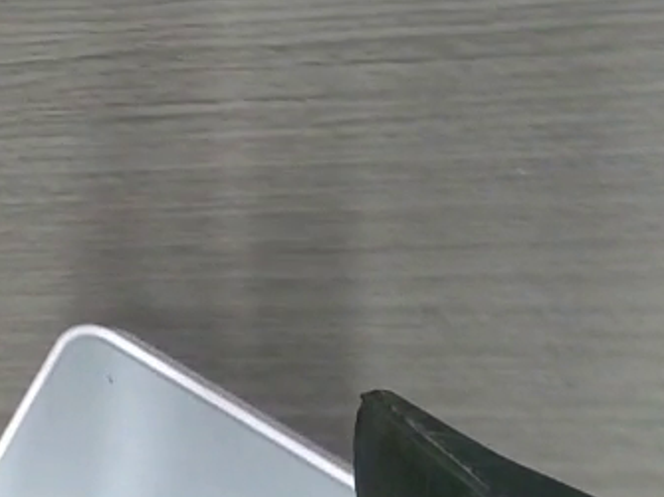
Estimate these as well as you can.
* **point [409, 131] distance to camera:** 244 mm
* **point [399, 202] depth from viewpoint:** 242 mm
* **closer to camera (point [377, 454] vs point [191, 18]):** point [377, 454]
* **camera-to-point [316, 127] distance:** 243 mm
